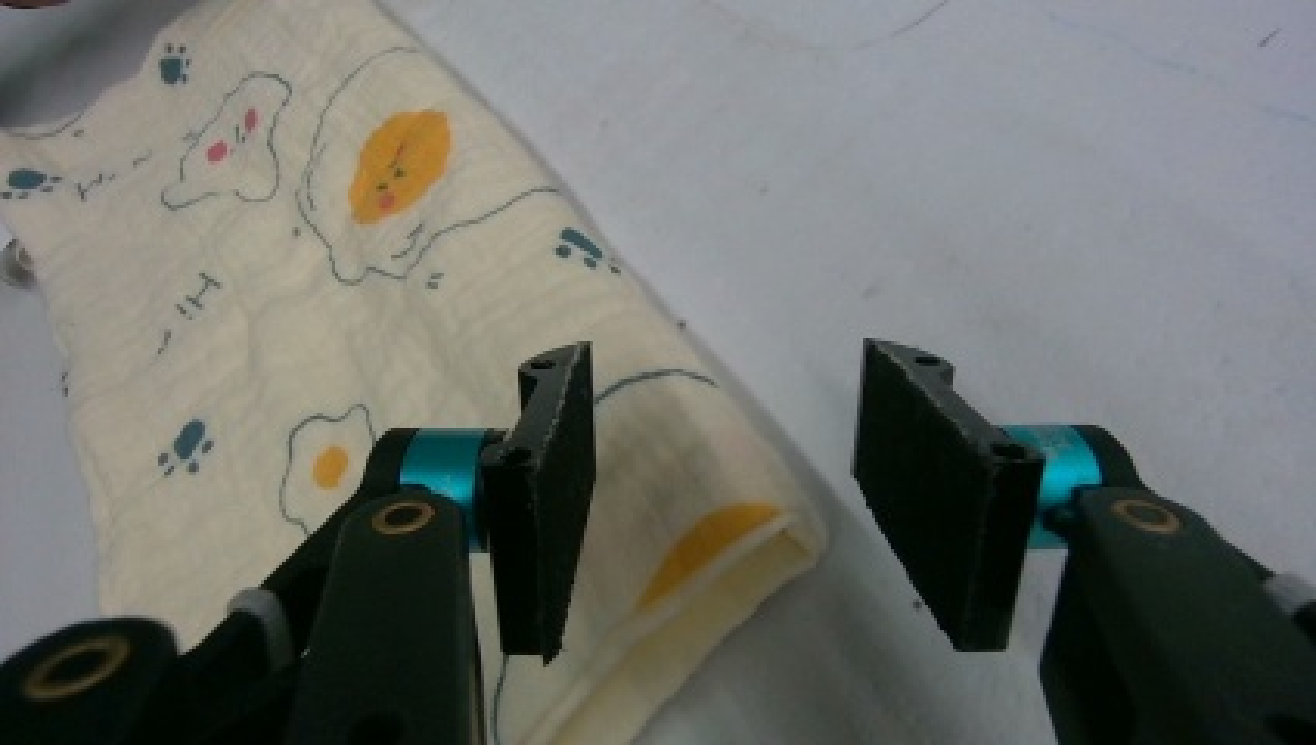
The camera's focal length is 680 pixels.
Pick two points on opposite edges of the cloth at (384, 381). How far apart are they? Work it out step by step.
Real span: about 14.8 cm
Edges: (106, 609), (584, 218)
Span in pixels = sqrt((584 - 106)^2 + (609 - 218)^2) = 618 px
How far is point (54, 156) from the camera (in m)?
0.245
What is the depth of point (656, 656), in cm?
10.6
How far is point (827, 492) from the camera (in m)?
0.116
